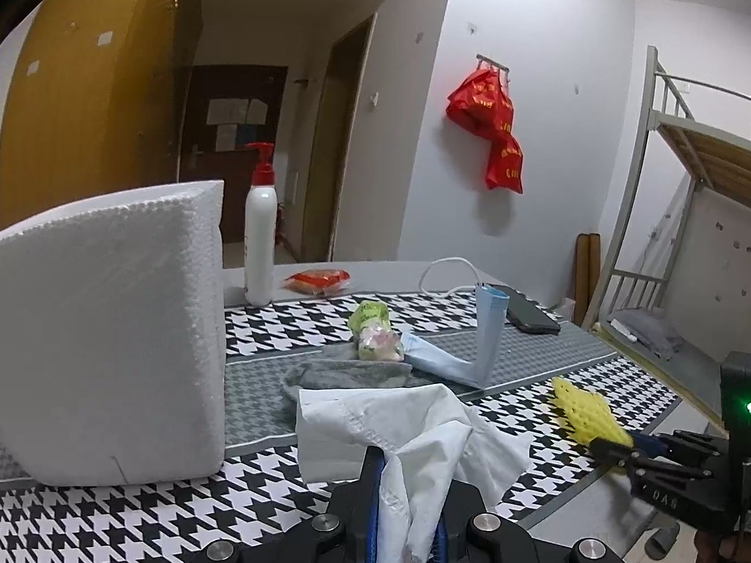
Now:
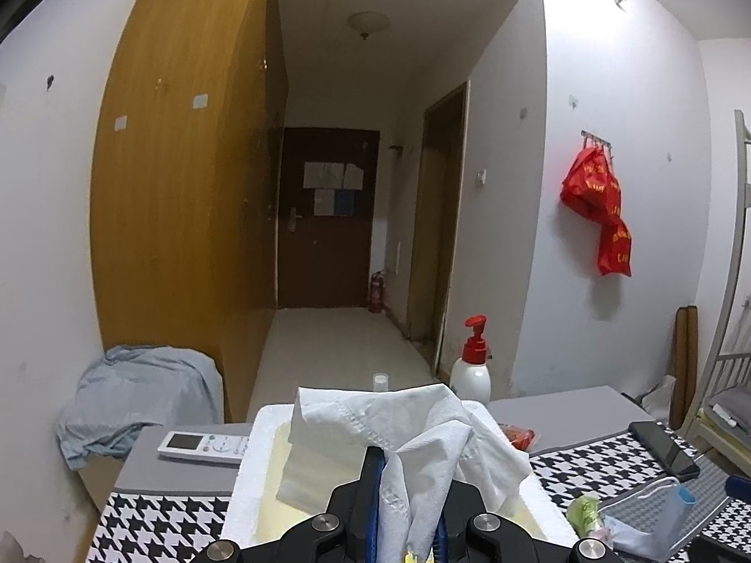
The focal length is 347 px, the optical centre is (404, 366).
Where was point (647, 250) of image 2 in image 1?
[545, 174]
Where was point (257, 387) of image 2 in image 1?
hidden
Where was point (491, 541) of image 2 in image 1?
on the gripper
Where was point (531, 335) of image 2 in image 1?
[412, 244]
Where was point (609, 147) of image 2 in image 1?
[506, 72]
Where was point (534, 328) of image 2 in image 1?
[414, 237]
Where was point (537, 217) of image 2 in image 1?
[420, 129]
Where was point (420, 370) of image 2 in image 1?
hidden
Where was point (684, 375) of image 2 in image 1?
[585, 299]
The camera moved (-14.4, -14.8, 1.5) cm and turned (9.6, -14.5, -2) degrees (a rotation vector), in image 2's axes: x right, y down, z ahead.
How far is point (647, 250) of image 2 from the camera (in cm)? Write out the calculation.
Match in image 1: (545, 174)
Lens distortion: too large to triangulate
Depth by eye ≈ 148.7 cm
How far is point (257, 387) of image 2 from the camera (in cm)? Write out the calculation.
Match in image 1: hidden, so can't triangulate
Depth by eye ≈ 208.6 cm
